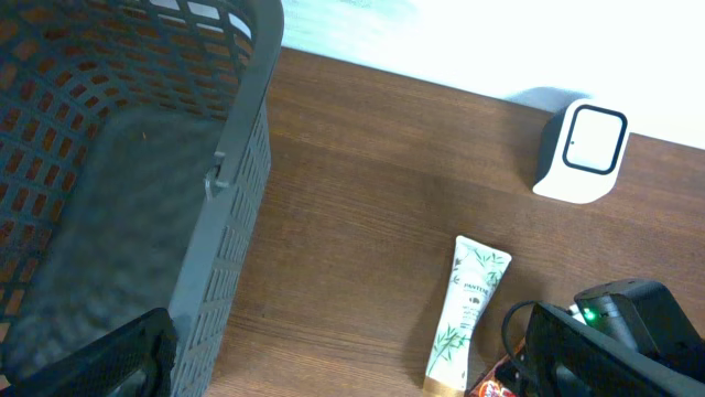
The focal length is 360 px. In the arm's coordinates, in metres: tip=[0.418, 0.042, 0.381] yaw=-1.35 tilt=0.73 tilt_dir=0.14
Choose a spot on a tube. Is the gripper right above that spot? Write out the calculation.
Tube: pixel (480, 263)
Spot straight below the gripper: (331, 305)
Offset right in the image ~ 0.200 m
Offset up in the image ~ 0.057 m
Image right, in the arm's axes = (cos(yaw), sin(yaw)) = (cos(-1.35), sin(-1.35)) = (0.219, -0.976)
Image up, in the arm's axes = (-sin(yaw), cos(yaw)) = (0.976, 0.219)
Move = offset right * image right + offset up * image up = 0.200 * (0.219, -0.976) + 0.057 * (0.976, 0.219) = (0.099, -0.183) m
Target = tip + move = (0.418, 0.042) + (0.099, -0.183) = (0.517, -0.141) m
Distance to move = sqrt(0.099**2 + (-0.183)**2) = 0.208 m
Lined up (within 0.02 m)? 0.208 >= 0.02, so no
